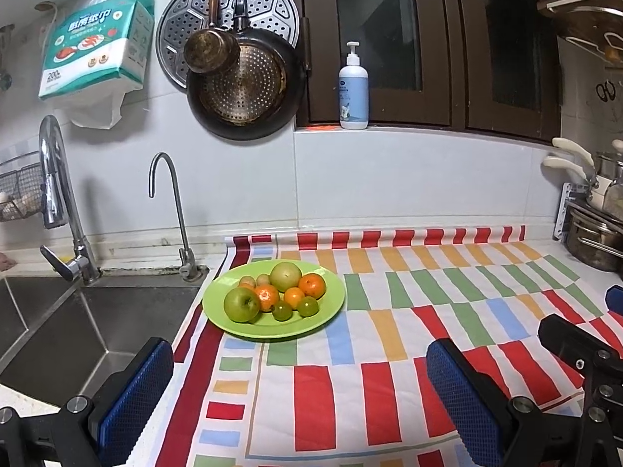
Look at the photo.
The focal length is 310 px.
(1) What is the direct line distance between the green plate near (263, 328) and the green apple near (241, 304), in inches? Reply in plain English.
Solution: Going straight from the green plate near (263, 328) to the green apple near (241, 304) covers 1.7 inches.
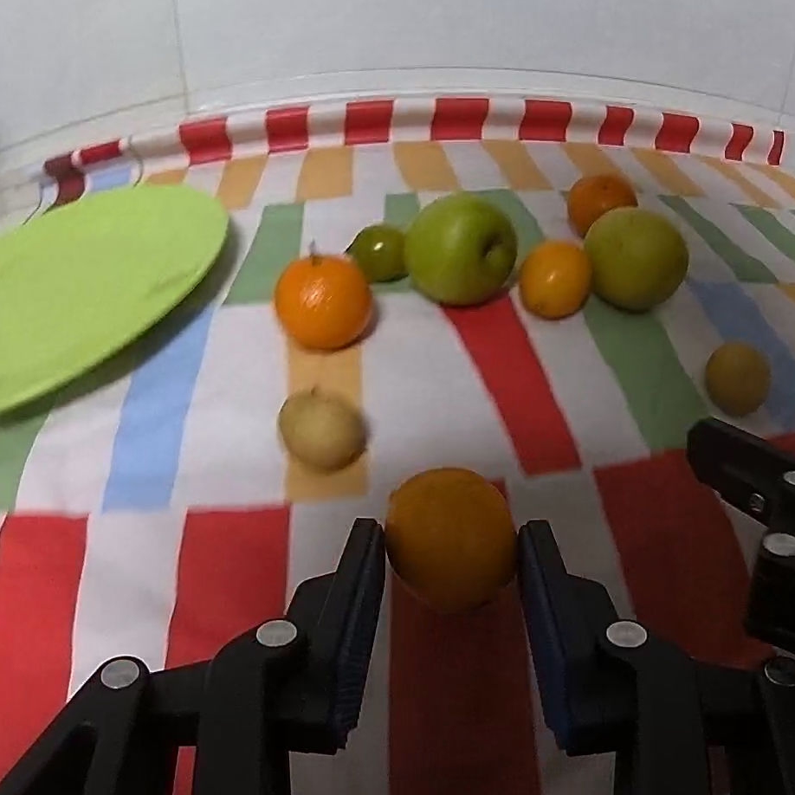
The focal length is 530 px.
(2) What is the direct line distance between the orange near (449, 528) and the green apple near (463, 247), in inches? Reply in plain English.
Solution: Going straight from the orange near (449, 528) to the green apple near (463, 247) covers 5.4 inches.
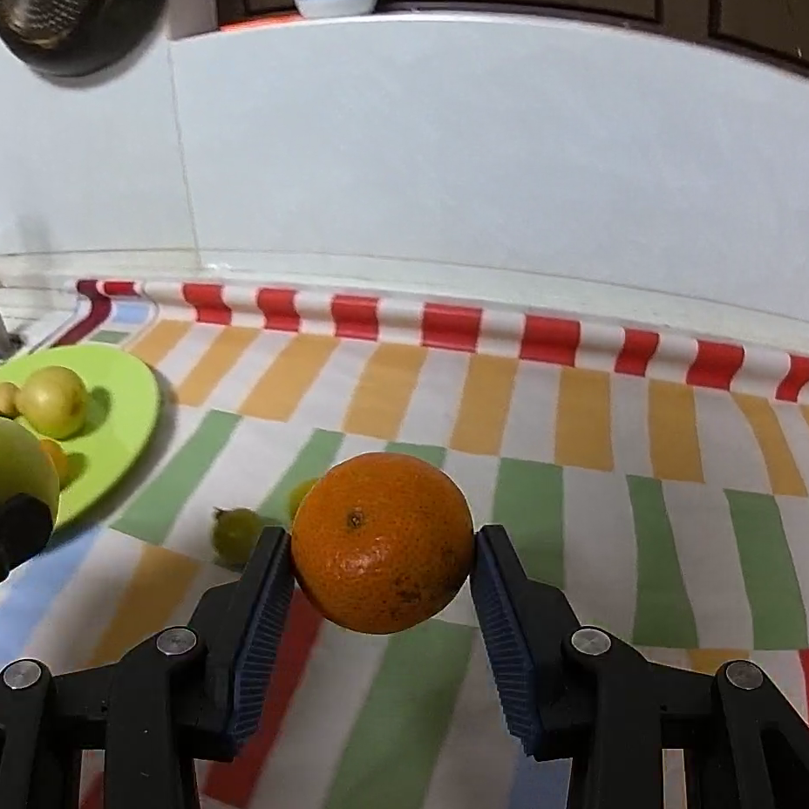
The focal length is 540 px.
(3) What is the direct line distance between the orange near (381, 533) and the striped cloth near (701, 520), in inches? Reply in plain English.
Solution: Going straight from the orange near (381, 533) to the striped cloth near (701, 520) covers 9.8 inches.
